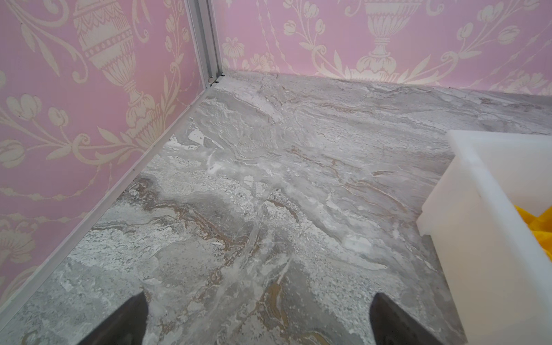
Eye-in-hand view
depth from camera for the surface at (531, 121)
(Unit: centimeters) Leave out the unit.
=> 32.8
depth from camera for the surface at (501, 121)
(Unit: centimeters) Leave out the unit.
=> 33.1
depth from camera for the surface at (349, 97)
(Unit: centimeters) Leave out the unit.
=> 37.9
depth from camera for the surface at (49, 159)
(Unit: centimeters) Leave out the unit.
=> 23.2
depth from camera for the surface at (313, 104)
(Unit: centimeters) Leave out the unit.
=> 36.5
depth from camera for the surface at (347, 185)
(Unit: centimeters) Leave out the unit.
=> 25.5
